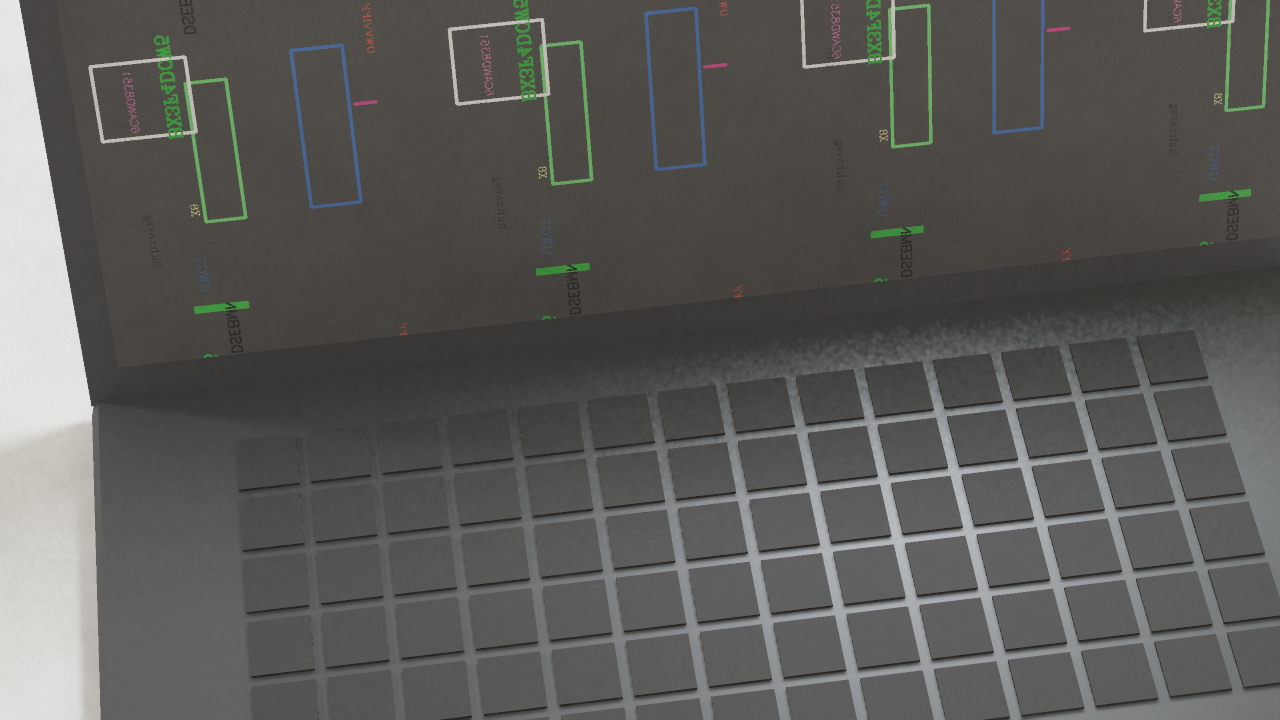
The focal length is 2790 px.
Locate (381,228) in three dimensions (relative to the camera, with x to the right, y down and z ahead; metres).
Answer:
(-0.069, -0.035, 0.741)

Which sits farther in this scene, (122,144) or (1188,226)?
(1188,226)

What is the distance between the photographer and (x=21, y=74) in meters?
0.841

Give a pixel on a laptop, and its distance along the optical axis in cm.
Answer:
(676,355), 76.3 cm

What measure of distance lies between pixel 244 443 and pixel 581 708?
0.121 metres

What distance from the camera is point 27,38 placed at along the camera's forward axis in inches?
27.75

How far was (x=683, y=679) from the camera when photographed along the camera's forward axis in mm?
702

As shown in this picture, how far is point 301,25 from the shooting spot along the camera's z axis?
71.2cm

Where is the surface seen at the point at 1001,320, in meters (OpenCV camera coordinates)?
(0.100, -0.011, 0.770)

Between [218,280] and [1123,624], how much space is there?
0.832ft

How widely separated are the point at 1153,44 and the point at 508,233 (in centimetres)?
18.0

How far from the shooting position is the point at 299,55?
0.715 m

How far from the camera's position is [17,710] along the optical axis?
0.712 metres

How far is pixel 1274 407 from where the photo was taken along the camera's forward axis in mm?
752

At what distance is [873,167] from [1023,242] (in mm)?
50

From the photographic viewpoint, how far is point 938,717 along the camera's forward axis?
2.284 feet

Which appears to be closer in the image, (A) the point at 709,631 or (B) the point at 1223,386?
(A) the point at 709,631
